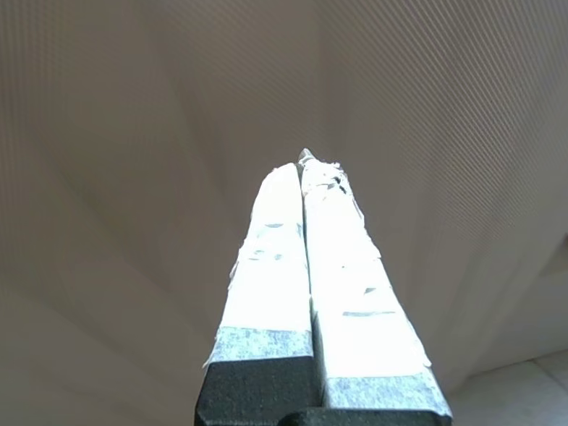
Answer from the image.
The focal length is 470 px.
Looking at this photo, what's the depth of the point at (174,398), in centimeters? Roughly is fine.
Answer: 48 centimeters
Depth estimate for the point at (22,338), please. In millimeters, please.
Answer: 312 millimeters
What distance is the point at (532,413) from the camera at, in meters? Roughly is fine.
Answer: 0.76 meters
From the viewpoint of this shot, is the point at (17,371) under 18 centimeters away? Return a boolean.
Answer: False
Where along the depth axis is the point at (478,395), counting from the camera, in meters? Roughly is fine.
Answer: 0.79 meters
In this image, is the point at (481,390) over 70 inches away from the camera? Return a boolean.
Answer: False
